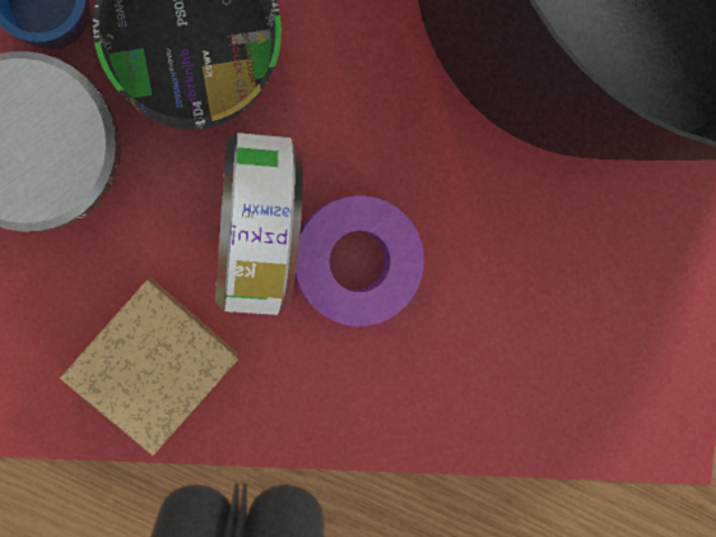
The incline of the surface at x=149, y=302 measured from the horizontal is 0°.
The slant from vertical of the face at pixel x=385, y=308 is 90°.
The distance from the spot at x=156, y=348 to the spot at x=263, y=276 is 8.4 cm.
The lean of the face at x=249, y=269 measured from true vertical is 62°.
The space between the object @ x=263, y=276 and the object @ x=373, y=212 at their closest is 0.4 cm.
